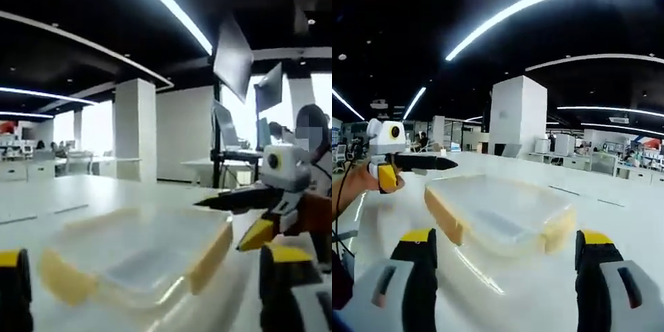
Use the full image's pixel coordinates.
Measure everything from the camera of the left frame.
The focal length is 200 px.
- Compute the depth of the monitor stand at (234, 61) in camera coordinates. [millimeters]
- Maybe 896 mm.
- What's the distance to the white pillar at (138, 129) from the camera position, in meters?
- Roughly 4.47 m from the viewpoint.
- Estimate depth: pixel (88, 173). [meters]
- It's roughly 2.87 m from the lens.
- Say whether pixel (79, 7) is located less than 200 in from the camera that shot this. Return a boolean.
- true
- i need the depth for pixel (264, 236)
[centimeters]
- Estimated at 20 cm.
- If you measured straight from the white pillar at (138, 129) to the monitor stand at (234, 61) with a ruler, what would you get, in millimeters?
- Close to 3719 mm.
